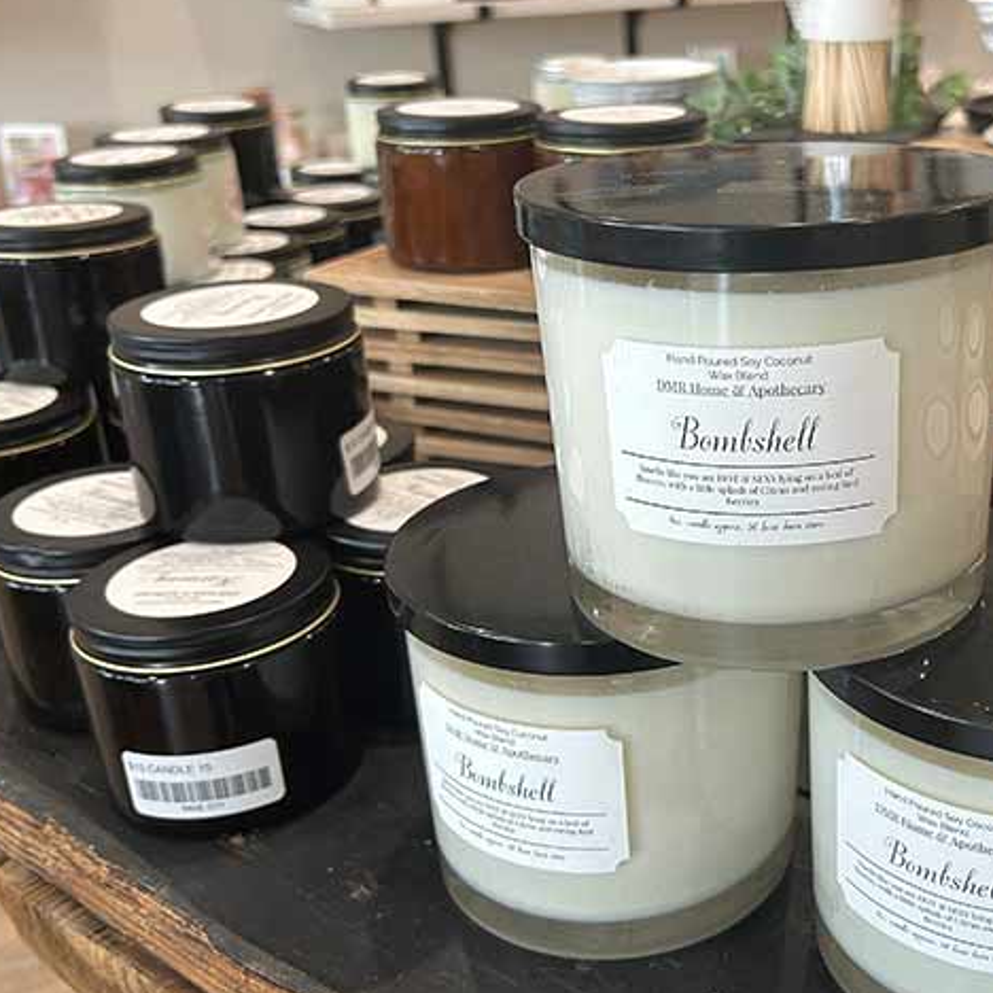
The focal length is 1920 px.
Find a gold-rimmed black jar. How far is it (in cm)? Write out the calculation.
Location: (215, 682)
Opposite edges: (166, 544), (262, 824)
Size in pixels = sqrt((262 - 166)**2 + (824 - 544)**2) = 296 px
True size ~ 7.8 cm
Depth = focal length * true size / size in pixels = 1920 * 7.8 / 296 = 50.6 cm
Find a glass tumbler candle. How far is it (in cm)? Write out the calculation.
Location: (775, 391)
Opposite edges: (771, 667), (779, 145)
Size in pixels = sqrt((779 - 771)**2 + (667 - 145)**2) = 522 px
True size ~ 11.3 cm
Depth = focal length * true size / size in pixels = 1920 * 11.3 / 522 = 41.6 cm
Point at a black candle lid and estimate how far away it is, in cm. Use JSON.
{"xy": [771, 206], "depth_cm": 41.1}
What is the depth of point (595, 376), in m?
0.420
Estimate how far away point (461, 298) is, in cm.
67.0
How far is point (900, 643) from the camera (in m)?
0.432
